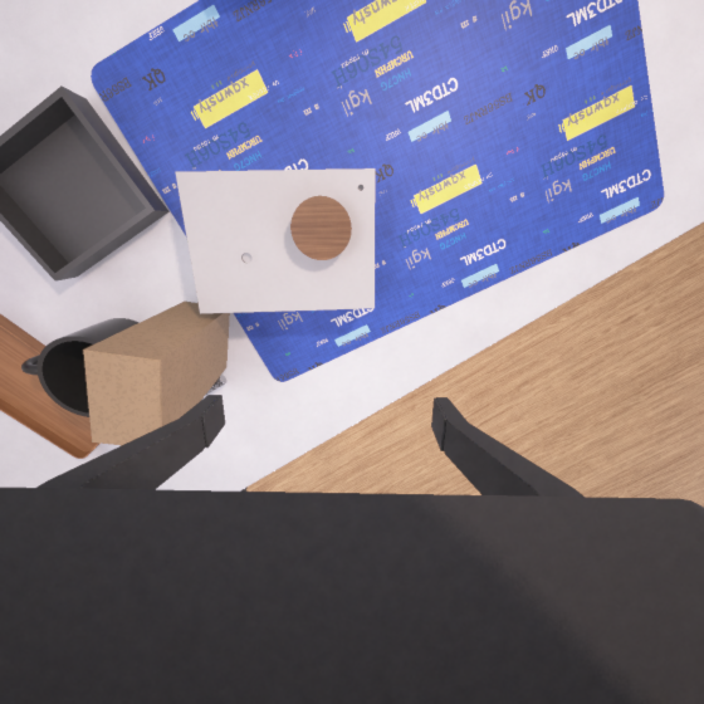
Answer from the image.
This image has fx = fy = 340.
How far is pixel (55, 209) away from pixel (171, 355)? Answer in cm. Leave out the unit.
23.4
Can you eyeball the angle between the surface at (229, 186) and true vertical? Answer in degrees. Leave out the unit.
90
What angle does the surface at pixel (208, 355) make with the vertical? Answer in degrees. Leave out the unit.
0
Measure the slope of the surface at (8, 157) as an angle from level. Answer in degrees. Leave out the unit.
89
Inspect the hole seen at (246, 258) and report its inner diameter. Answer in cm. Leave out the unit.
0.9
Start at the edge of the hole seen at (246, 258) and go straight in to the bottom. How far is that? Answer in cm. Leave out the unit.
0.5
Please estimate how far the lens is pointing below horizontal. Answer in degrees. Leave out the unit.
70
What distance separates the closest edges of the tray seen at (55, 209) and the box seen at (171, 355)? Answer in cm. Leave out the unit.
7.7
